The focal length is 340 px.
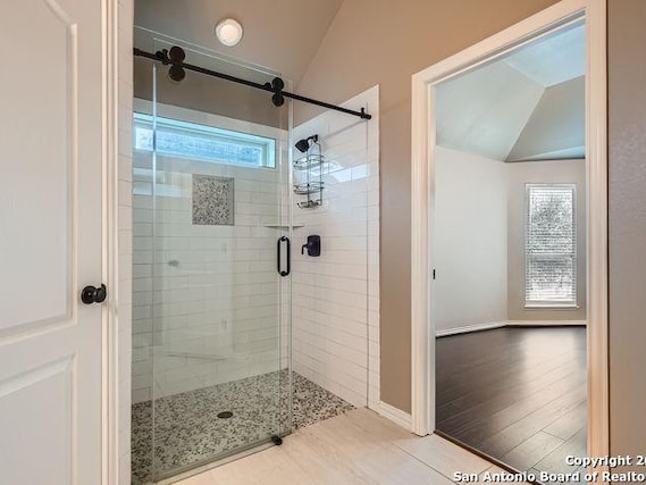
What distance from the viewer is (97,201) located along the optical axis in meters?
1.16

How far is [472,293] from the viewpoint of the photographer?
15.3 feet

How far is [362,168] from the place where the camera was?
8.13 ft

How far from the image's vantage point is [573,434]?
206 cm

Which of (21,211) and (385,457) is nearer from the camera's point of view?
(21,211)

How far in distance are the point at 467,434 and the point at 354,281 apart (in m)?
1.15

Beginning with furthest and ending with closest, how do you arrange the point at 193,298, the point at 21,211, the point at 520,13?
the point at 193,298 > the point at 520,13 > the point at 21,211

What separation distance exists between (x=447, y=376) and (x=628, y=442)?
1758 mm

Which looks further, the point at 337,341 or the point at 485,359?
the point at 485,359

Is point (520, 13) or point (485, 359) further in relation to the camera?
point (485, 359)

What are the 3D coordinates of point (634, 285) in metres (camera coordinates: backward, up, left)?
(-1.31, -0.16, -1.15)

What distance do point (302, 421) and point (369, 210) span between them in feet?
4.81

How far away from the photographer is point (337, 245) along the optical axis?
2677 mm

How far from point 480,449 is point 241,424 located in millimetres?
1375

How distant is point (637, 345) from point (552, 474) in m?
0.85

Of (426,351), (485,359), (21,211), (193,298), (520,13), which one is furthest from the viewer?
(485,359)

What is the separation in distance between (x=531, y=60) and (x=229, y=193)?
3.07m

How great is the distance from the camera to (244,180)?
2.67 meters

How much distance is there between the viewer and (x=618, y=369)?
1.35 meters

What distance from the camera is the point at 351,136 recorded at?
2.57 metres

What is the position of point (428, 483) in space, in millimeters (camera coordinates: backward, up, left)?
(-1637, -1137, -496)

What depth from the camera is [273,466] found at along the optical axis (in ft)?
5.70

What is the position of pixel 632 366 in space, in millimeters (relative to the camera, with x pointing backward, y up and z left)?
(-1317, -459, -1145)
